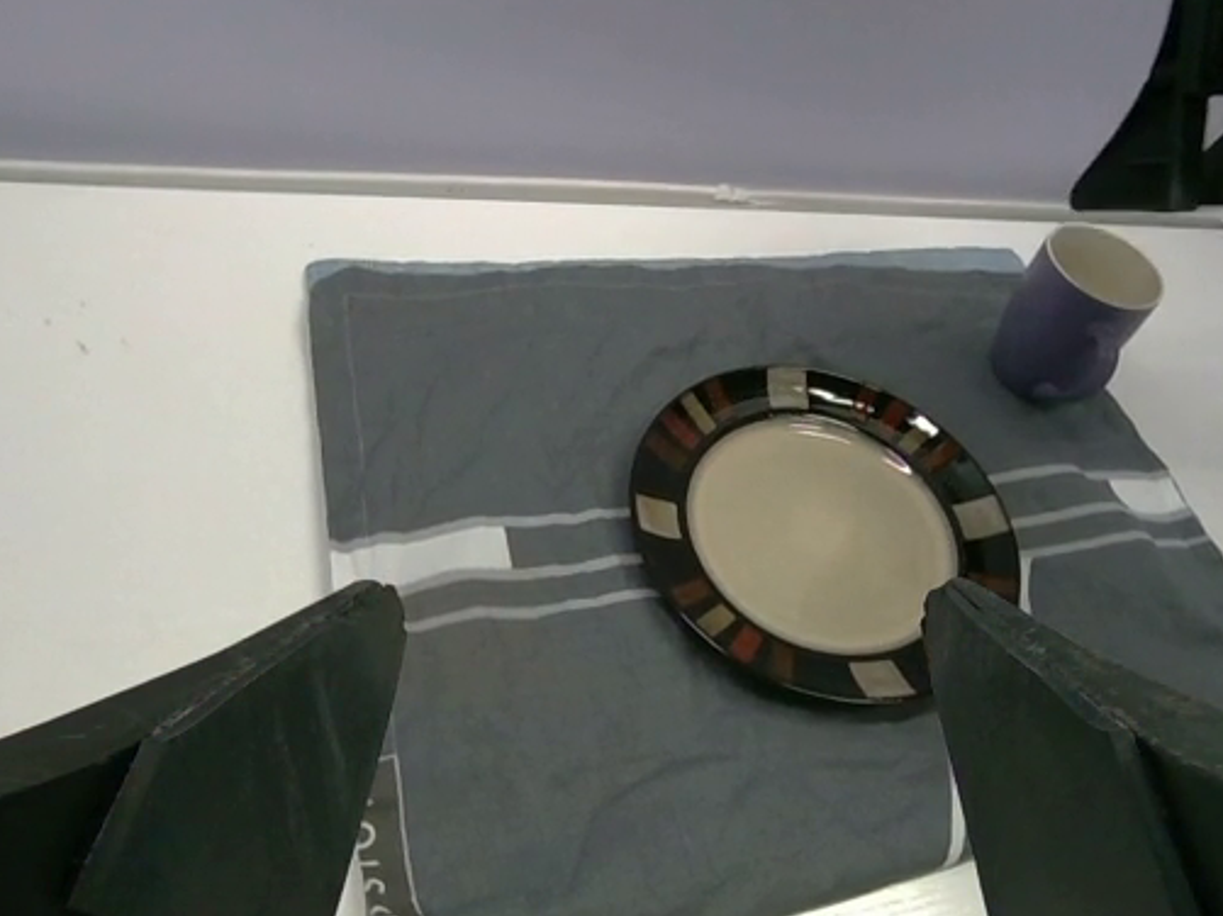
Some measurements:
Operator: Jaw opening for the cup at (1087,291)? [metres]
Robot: 0.073 m
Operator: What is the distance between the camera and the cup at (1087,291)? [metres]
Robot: 0.580 m
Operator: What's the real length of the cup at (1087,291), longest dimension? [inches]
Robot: 4.7 in
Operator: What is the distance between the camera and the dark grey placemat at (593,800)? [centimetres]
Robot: 41.7 cm
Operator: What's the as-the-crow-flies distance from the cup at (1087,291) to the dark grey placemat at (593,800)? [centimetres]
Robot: 41.6 cm
